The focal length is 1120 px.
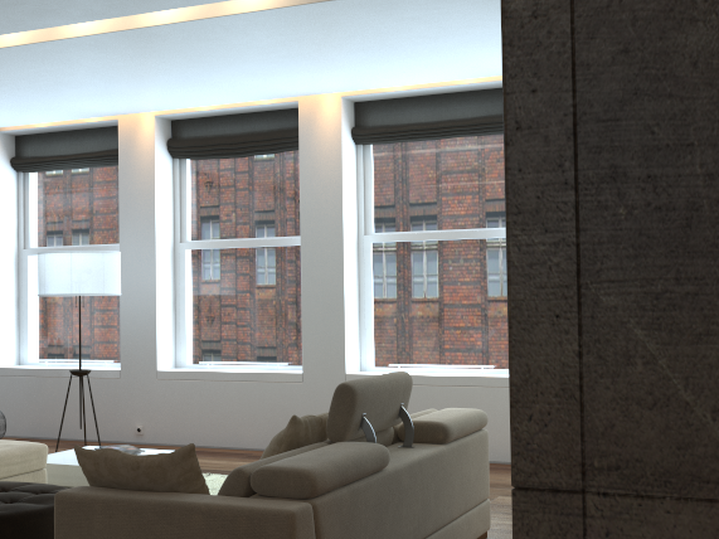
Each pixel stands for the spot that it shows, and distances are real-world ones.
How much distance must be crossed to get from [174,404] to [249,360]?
2.58 ft

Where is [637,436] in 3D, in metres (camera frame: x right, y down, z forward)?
(0.38, 0.23, 1.59)

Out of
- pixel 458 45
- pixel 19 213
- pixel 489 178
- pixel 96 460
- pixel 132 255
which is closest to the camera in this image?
pixel 96 460

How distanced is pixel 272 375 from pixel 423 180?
2105 mm

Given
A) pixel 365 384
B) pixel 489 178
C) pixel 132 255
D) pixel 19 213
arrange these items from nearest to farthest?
pixel 365 384, pixel 489 178, pixel 132 255, pixel 19 213

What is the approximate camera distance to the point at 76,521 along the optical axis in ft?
13.4

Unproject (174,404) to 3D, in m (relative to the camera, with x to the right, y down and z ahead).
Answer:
(-1.66, 1.22, 9.94)

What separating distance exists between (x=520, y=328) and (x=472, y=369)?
770 cm

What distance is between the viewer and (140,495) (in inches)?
160

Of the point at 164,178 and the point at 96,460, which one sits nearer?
the point at 96,460

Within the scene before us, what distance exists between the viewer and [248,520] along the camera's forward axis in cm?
383

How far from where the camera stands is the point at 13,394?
34.8ft

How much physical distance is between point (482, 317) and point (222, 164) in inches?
111

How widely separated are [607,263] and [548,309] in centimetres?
10

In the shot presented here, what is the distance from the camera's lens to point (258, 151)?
9.97 m

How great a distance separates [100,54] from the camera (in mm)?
7509

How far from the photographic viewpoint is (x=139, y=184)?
10.1m

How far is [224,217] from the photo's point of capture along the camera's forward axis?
10.2m

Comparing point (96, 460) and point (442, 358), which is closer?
point (96, 460)

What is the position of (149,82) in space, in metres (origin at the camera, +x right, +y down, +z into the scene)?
(-1.63, -1.45, 8.52)

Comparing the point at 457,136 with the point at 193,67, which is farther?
the point at 457,136

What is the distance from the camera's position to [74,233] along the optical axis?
10.8 m

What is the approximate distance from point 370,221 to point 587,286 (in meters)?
8.07
